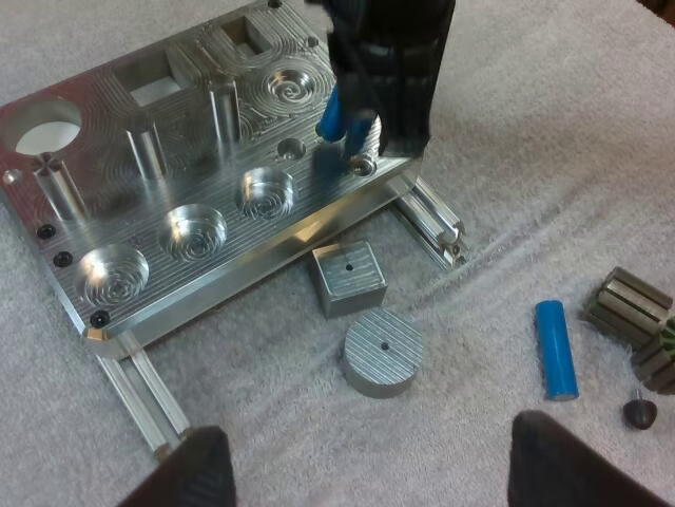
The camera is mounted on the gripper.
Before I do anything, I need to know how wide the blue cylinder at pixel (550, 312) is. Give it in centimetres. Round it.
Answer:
2 cm.
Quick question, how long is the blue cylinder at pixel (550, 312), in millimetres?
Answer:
66 mm.
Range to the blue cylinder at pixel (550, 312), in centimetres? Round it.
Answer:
43 cm.
